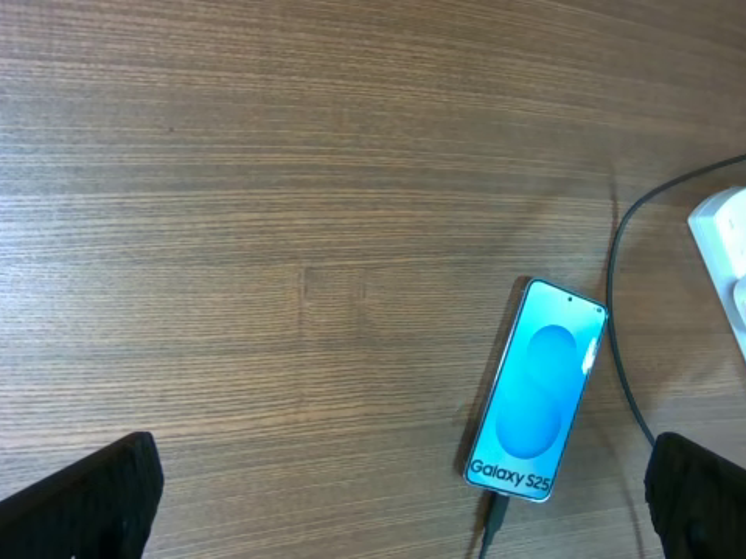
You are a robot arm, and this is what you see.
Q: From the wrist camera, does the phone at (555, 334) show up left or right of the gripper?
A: right
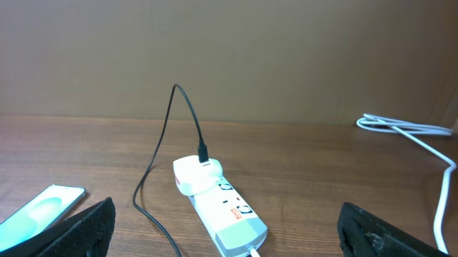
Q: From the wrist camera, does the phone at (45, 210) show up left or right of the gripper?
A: left
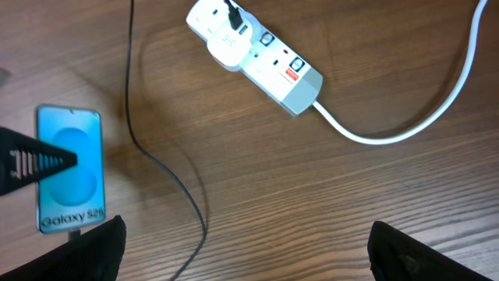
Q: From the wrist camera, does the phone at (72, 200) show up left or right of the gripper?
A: left
